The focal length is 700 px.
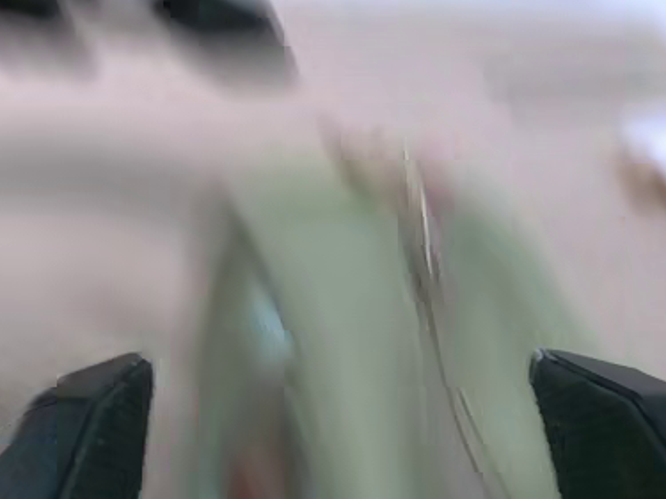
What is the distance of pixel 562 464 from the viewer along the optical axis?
3.80 inches

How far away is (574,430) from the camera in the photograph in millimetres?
92

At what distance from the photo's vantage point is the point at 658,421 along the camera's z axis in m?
0.076

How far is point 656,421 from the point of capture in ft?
0.248

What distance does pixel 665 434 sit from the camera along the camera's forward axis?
0.074 metres

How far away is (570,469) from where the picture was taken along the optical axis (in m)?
0.093
